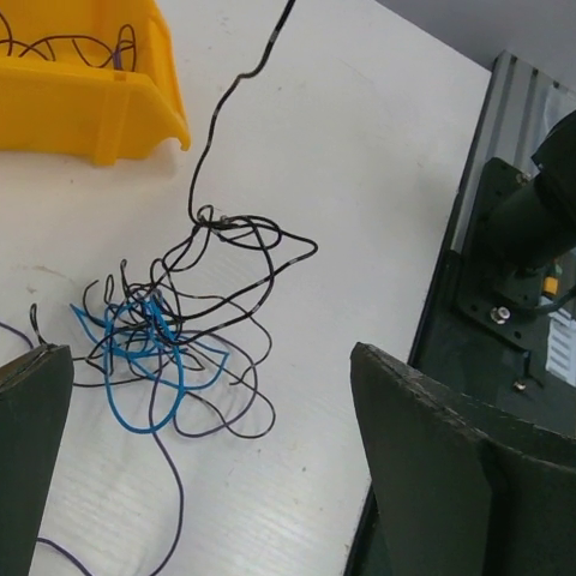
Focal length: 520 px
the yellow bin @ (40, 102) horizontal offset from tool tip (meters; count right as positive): -0.10
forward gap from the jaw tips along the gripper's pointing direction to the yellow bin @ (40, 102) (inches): 8
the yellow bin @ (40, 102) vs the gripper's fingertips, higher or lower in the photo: higher
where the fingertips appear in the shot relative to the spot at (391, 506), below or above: above
